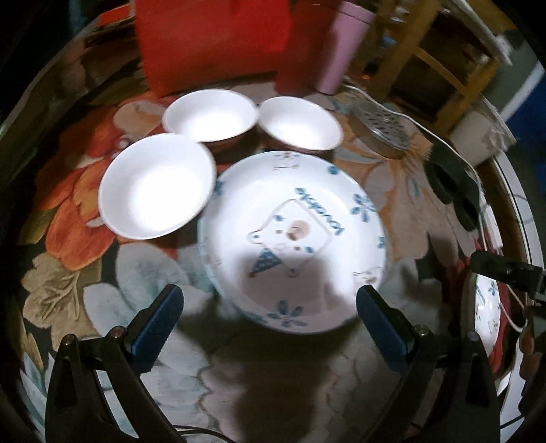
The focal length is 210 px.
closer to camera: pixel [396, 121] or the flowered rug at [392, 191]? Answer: The flowered rug at [392, 191]
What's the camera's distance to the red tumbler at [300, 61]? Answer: 27.0 cm
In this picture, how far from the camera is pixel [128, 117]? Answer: 24.4 cm
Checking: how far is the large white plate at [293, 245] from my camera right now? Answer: 21.2 cm
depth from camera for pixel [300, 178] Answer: 23.9 cm
